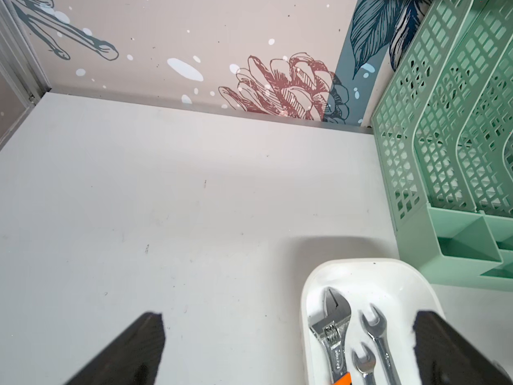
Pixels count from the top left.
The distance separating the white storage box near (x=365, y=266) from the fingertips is 0.274 m.
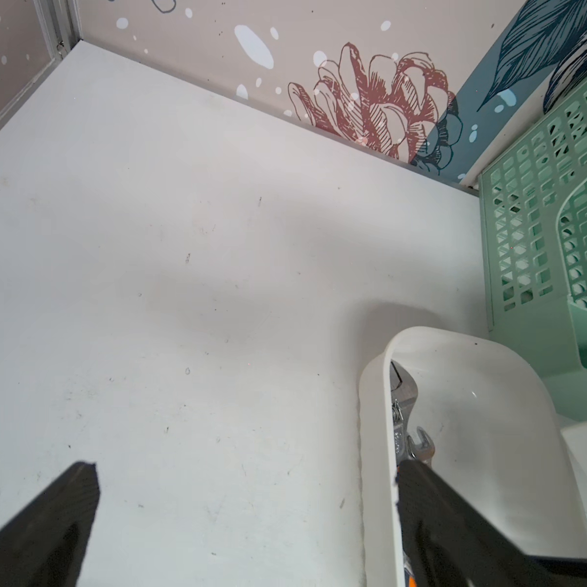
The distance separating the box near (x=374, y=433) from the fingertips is 0.217 m.
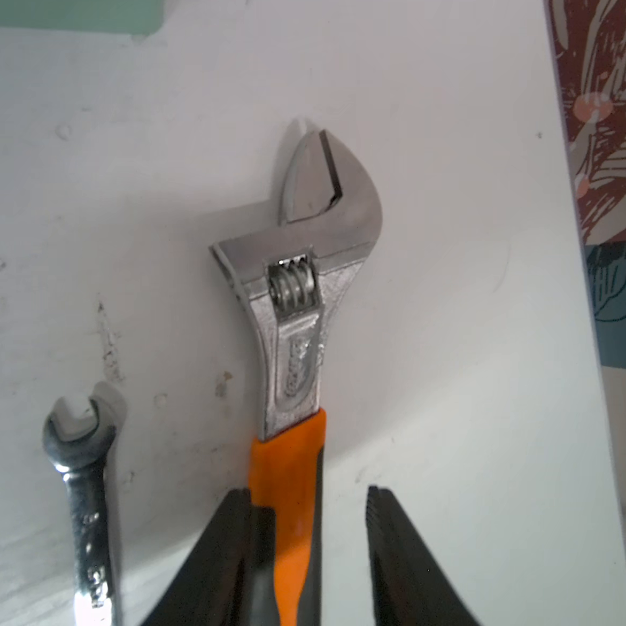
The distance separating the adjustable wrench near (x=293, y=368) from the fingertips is 0.034 m.
